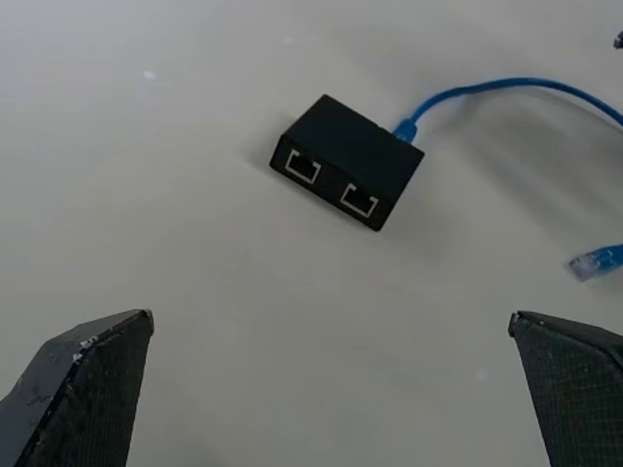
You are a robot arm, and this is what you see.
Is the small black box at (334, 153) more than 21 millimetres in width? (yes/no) yes
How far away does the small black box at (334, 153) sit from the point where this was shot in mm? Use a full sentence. The photo places the small black box at (334, 153) at a depth of 204 millimetres.
